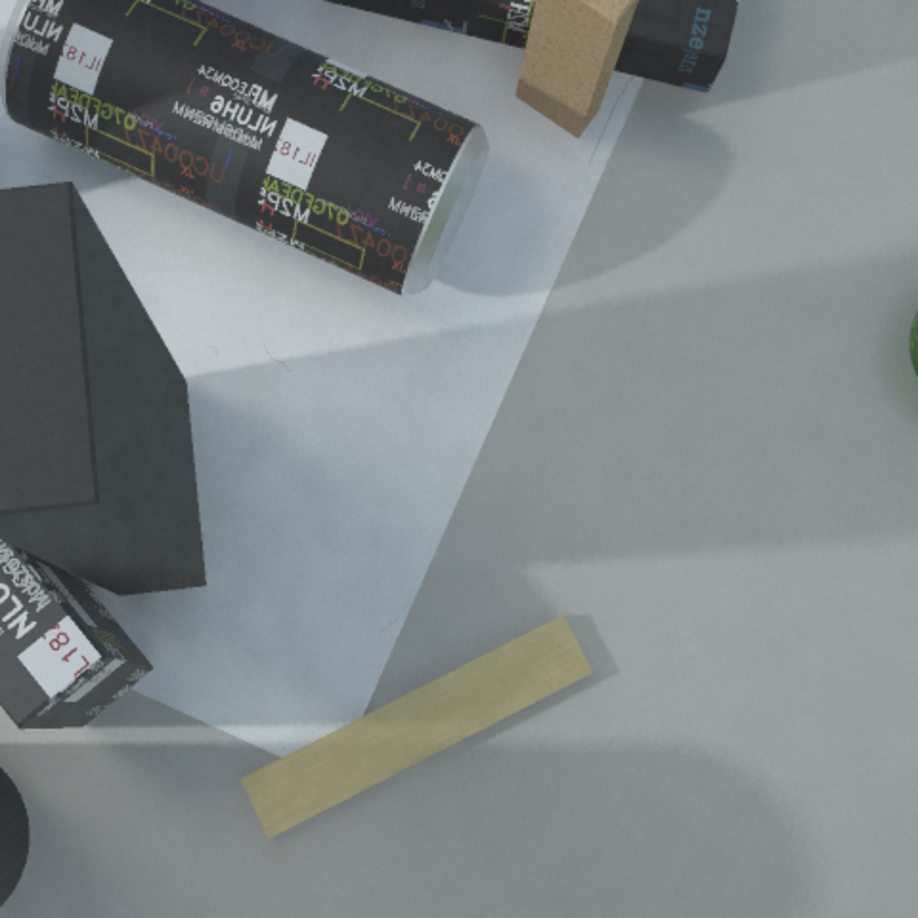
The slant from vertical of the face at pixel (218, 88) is 85°.
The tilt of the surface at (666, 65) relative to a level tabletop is 90°.
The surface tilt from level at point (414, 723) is 0°.
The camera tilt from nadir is 10°.
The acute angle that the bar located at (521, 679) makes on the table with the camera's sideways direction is 27°.
